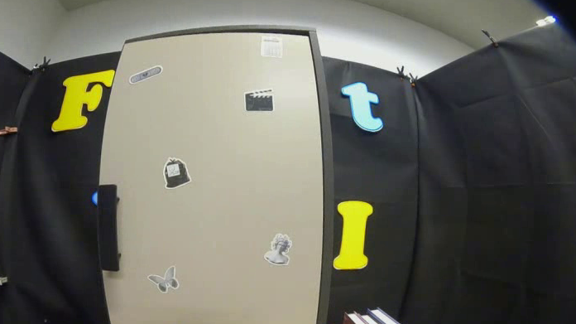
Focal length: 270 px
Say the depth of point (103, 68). 85.7 cm.
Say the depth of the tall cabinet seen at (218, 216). 35.6 cm.
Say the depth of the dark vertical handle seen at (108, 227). 30.7 cm.
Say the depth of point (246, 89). 40.9 cm.
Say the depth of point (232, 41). 42.9 cm.
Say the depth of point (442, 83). 96.4 cm.
